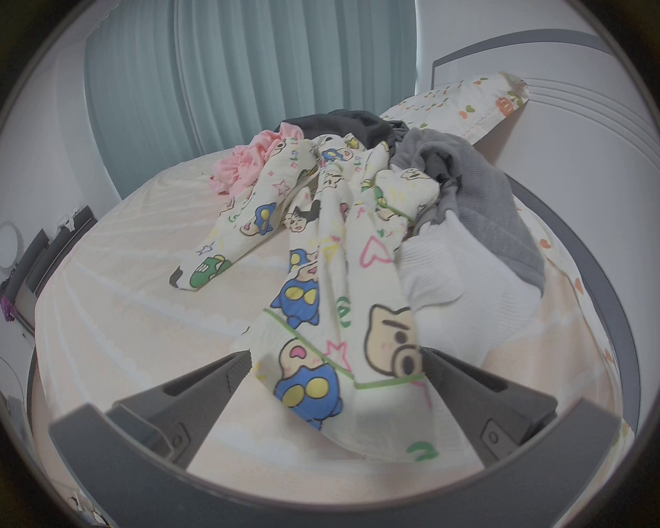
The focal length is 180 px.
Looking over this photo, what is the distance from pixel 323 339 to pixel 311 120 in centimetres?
39.8

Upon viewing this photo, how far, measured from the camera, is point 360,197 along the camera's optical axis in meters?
0.178

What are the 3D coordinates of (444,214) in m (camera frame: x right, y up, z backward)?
(0.124, 0.053, -0.165)

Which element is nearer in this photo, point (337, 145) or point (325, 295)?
point (325, 295)

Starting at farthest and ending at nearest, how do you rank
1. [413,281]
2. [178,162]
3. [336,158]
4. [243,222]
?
[178,162] > [336,158] > [243,222] > [413,281]

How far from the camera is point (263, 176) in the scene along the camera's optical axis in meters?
0.211

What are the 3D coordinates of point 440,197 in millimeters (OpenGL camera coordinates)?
(133, 79, -183)

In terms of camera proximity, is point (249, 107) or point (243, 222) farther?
point (249, 107)

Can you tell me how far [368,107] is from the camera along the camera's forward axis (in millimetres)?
1033

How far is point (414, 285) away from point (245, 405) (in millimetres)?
148

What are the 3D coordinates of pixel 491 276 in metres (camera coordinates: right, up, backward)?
(0.130, -0.010, -0.111)

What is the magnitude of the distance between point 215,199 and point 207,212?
0.058 m

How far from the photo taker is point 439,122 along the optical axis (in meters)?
0.327

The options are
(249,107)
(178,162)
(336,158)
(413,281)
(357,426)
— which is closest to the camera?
(357,426)

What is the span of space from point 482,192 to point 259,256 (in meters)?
0.289

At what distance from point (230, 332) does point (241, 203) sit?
0.185 m

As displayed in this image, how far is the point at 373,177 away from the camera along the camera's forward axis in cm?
19.8

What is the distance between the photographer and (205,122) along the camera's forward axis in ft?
3.227

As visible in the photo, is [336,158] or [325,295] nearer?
[325,295]

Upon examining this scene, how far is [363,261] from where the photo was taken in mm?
115

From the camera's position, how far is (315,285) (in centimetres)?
13.7

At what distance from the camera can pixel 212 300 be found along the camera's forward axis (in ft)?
0.503

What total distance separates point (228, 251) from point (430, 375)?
0.683 feet
